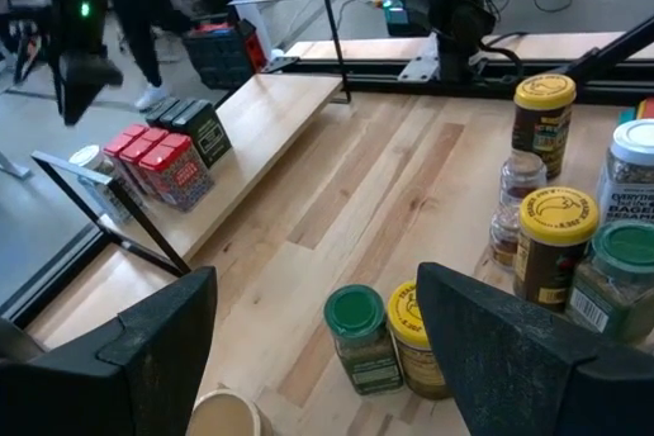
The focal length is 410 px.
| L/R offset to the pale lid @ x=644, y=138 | Right: 27.9 centimetres. |
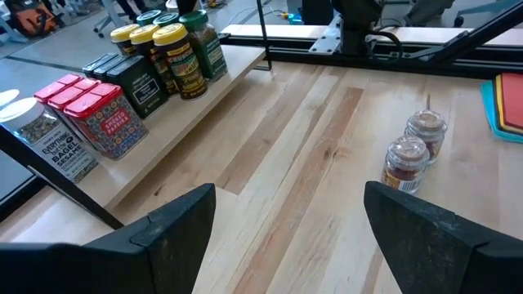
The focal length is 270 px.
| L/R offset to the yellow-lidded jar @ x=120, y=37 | Left: 23.6 centimetres. |
